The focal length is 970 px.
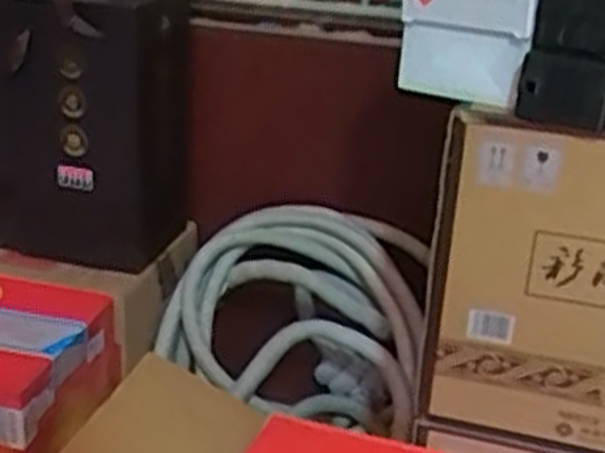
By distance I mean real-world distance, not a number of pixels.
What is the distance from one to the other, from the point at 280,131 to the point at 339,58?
132mm

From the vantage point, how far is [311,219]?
1301mm

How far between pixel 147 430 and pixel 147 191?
37.4 centimetres

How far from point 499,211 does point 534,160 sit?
55mm

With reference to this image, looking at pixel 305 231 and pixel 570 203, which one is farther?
pixel 305 231

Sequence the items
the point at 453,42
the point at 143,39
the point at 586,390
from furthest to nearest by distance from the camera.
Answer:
the point at 143,39 > the point at 586,390 > the point at 453,42

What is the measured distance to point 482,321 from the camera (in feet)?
2.922

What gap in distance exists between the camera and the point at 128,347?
126.6cm

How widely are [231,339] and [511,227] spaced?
0.561 meters

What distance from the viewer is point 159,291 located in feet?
4.204

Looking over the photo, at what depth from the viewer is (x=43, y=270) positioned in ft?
4.140

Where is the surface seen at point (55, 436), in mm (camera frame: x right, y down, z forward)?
(-313, 267, 1215)

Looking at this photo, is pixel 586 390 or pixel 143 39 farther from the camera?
pixel 143 39

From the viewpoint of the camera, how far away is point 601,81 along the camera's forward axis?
2.329ft

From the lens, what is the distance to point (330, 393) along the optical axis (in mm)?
1360

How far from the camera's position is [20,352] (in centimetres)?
105.5

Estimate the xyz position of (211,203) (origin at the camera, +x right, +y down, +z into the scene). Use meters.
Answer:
(-0.125, -0.031, 1.327)

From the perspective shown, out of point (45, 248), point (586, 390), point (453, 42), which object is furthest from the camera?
point (45, 248)

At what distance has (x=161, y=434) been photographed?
35.81 inches

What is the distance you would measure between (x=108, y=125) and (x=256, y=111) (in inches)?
7.21

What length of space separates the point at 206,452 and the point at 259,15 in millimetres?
557

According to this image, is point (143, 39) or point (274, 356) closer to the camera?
point (143, 39)

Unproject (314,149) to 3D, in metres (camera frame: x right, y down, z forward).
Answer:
(0.015, -0.096, 1.214)
